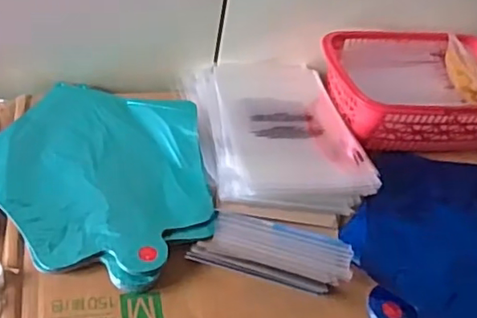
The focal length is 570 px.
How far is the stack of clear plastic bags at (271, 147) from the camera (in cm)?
59.3
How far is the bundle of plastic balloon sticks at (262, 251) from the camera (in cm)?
48.7
